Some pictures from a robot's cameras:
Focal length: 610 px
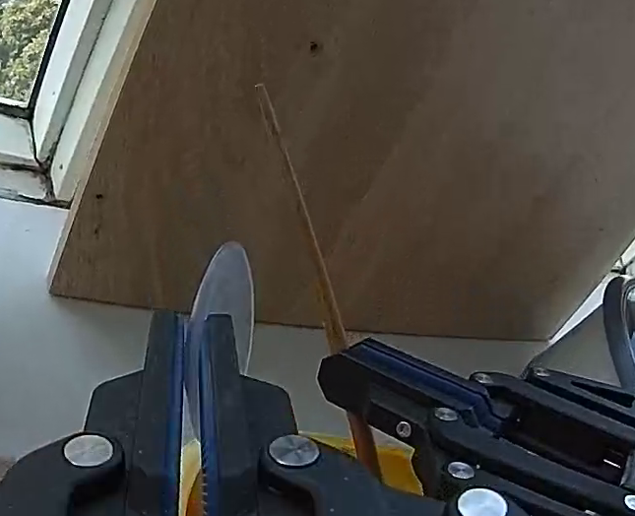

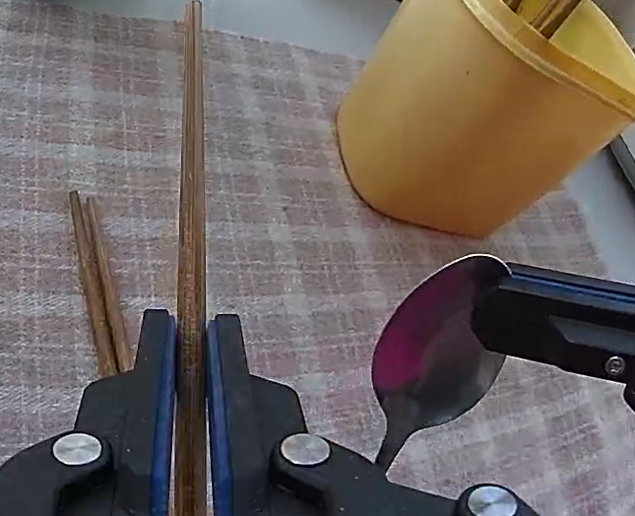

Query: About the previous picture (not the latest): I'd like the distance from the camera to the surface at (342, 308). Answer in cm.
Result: 47.4 centimeters.
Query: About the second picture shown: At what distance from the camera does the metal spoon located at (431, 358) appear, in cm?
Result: 15.7 centimeters.
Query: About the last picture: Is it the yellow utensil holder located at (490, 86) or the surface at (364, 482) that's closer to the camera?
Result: The surface at (364, 482).
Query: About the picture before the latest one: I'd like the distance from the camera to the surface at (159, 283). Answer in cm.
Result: 38.5 centimeters.
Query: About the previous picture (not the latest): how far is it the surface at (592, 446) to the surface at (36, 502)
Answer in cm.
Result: 16.4 centimeters.
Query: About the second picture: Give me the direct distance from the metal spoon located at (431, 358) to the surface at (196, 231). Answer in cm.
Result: 7.0 centimeters.
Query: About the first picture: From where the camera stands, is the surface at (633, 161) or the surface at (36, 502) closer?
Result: The surface at (36, 502).
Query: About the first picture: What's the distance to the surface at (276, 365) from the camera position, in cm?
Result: 43.3 centimeters.
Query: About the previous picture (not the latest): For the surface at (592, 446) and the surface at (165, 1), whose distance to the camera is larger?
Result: The surface at (165, 1).
